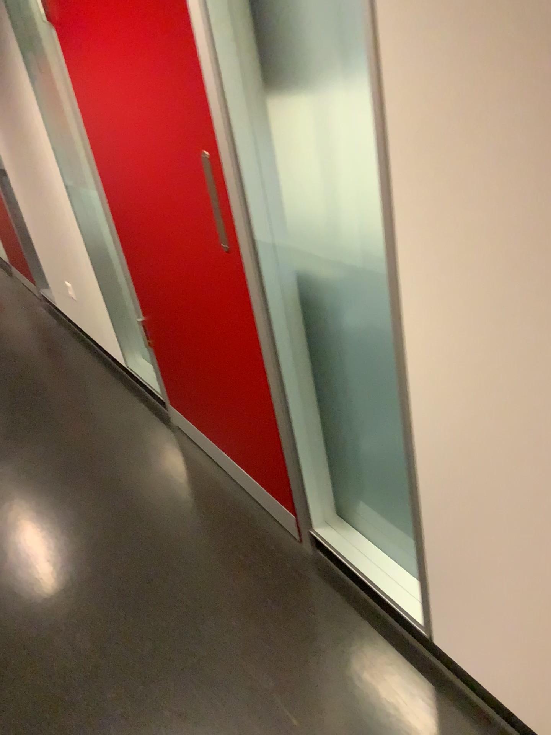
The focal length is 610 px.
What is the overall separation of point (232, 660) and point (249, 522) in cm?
49

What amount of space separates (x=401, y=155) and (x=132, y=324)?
1.98m

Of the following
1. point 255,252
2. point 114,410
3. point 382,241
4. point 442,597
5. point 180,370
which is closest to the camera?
point 382,241

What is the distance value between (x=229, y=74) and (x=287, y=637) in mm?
1316

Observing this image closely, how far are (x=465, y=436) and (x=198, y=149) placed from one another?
33.3 inches

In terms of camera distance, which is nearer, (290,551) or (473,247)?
(473,247)

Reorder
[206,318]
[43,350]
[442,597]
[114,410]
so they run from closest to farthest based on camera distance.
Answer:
1. [442,597]
2. [206,318]
3. [114,410]
4. [43,350]

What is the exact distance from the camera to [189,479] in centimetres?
221

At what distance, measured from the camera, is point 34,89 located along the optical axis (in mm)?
2379

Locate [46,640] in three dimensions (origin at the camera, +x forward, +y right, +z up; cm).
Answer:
(167, -63, -77)

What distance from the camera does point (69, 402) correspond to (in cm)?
291

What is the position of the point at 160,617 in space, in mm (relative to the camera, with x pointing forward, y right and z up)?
(1667, -311, -706)

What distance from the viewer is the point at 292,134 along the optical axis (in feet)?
4.14

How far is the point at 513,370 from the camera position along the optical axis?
2.74ft

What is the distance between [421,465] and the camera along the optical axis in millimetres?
1123

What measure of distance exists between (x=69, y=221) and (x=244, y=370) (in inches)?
60.0

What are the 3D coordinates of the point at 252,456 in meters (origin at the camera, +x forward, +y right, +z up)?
(1.88, -0.07, -0.30)

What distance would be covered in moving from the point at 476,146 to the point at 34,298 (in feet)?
13.8

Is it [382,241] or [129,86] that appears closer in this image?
[382,241]

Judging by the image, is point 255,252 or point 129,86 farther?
point 129,86

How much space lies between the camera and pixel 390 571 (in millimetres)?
1510

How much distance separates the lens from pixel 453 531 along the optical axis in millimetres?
1119

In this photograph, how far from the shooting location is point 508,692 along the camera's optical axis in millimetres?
1182
